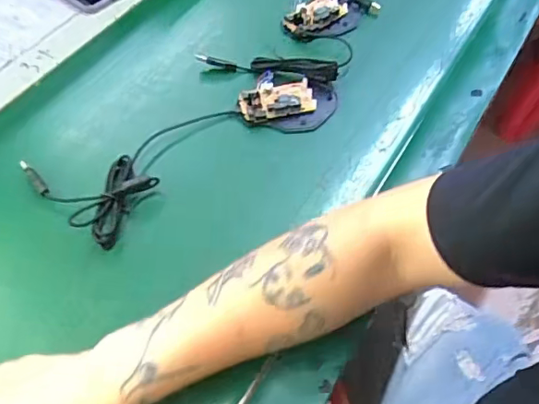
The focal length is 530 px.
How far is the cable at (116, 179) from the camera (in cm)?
53.7
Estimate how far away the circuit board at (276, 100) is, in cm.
57.3
